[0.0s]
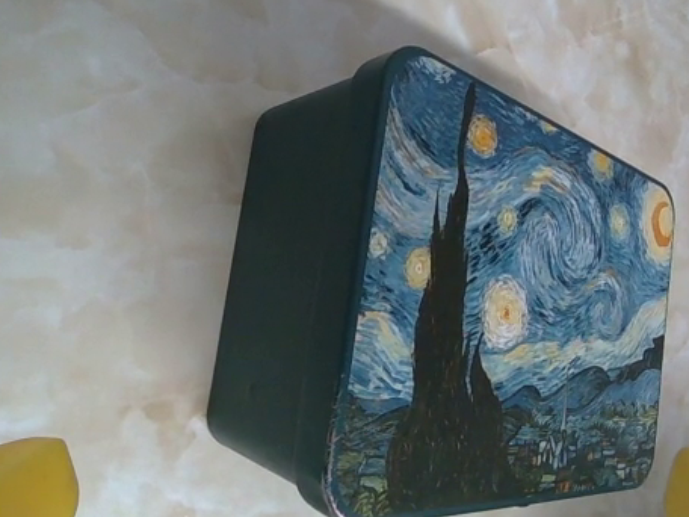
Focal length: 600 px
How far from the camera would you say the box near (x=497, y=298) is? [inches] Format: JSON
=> {"value_in": 7.2}
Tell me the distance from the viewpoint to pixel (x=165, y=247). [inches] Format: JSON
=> {"value_in": 7.7}
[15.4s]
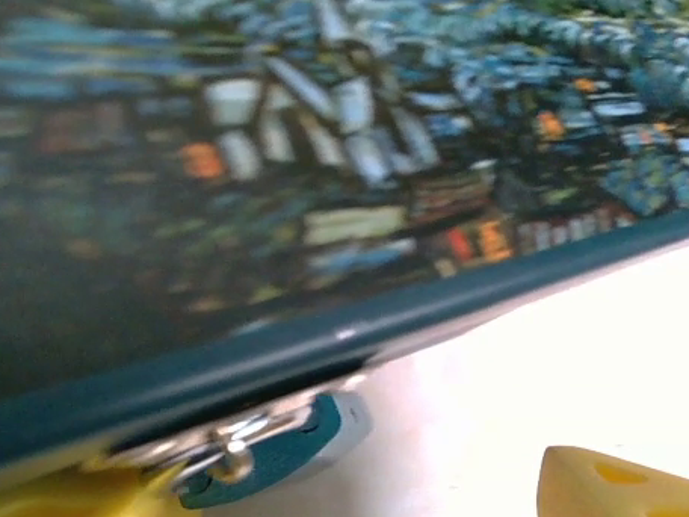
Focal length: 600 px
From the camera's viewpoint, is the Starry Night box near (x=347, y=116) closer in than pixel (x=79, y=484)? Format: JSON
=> {"value": true}
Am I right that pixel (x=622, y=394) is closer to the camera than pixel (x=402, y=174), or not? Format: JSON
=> {"value": false}
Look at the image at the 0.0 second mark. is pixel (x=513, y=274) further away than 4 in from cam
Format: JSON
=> {"value": true}
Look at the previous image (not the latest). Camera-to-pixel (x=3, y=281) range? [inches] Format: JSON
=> {"value_in": 6.6}
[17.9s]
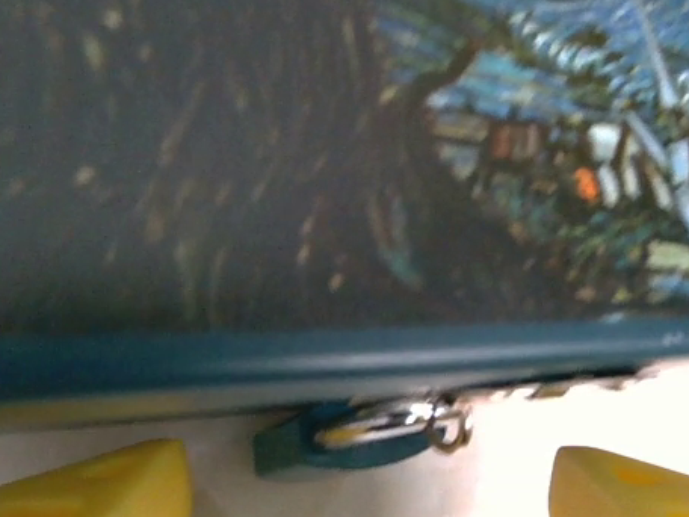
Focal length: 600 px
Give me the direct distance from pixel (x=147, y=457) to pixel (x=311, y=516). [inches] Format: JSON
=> {"value_in": 1.4}
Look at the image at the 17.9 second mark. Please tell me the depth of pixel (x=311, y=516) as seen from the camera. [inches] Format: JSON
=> {"value_in": 4.1}
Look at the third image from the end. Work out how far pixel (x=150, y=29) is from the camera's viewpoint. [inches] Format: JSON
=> {"value_in": 7.6}
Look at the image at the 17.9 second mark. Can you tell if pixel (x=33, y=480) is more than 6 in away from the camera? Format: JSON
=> {"value": false}
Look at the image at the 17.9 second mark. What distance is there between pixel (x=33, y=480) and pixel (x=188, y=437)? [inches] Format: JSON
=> {"value_in": 1.1}
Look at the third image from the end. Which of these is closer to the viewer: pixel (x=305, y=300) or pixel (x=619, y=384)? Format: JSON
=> {"value": "pixel (x=305, y=300)"}
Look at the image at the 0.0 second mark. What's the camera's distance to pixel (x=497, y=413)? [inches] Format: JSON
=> {"value_in": 7.2}
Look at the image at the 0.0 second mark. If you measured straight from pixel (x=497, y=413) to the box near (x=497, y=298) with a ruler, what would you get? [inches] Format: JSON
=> {"value_in": 1.4}
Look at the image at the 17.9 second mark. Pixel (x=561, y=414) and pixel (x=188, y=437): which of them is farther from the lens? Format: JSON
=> {"value": "pixel (x=561, y=414)"}
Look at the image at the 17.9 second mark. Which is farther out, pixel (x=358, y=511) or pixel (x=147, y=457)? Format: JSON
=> {"value": "pixel (x=358, y=511)"}
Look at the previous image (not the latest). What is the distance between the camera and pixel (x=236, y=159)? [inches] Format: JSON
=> {"value_in": 1.8}
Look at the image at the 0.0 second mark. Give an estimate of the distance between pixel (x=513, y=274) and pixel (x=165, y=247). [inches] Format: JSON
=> {"value_in": 4.4}
